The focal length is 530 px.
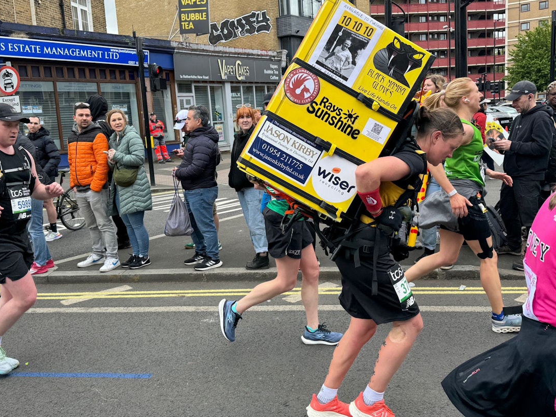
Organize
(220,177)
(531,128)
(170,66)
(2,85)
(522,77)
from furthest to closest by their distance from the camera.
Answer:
(522,77)
(170,66)
(220,177)
(2,85)
(531,128)

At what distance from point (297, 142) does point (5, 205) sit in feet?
7.85

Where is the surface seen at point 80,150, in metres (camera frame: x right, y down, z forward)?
(-2.48, -0.73, 6.53)

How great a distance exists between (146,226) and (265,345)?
5824 millimetres

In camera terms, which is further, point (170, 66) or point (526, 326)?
point (170, 66)

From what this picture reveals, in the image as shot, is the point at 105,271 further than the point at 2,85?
No

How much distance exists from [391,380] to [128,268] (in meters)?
4.01

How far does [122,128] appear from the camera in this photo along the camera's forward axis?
645 centimetres

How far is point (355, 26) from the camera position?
2.48m

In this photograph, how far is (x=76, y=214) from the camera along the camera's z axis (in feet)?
32.4

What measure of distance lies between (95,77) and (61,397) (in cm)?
1729

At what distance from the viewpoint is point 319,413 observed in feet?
9.85

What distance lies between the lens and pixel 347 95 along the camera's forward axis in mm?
2520

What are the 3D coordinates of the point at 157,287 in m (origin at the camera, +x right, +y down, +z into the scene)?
(-1.37, 0.90, 5.98)

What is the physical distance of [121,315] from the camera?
5.04 m

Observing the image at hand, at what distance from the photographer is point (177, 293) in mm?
5705

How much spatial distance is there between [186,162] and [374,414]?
4.03 m

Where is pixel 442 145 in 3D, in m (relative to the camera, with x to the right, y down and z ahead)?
(0.83, -0.32, 2.71)

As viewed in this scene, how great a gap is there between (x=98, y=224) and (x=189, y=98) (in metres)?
16.8

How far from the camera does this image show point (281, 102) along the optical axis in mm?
2594

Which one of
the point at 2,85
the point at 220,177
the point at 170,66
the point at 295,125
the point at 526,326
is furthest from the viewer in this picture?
the point at 170,66

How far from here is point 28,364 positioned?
4.01m

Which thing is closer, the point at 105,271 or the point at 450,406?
the point at 450,406
